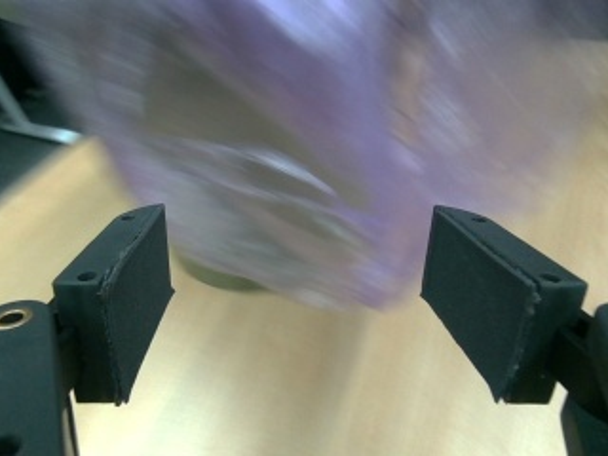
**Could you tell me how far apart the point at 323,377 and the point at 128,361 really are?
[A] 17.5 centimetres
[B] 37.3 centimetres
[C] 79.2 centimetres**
[A] 17.5 centimetres

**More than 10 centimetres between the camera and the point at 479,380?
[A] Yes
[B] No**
[A] Yes

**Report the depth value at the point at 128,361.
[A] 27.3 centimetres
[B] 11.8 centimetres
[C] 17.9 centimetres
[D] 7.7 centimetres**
[D] 7.7 centimetres

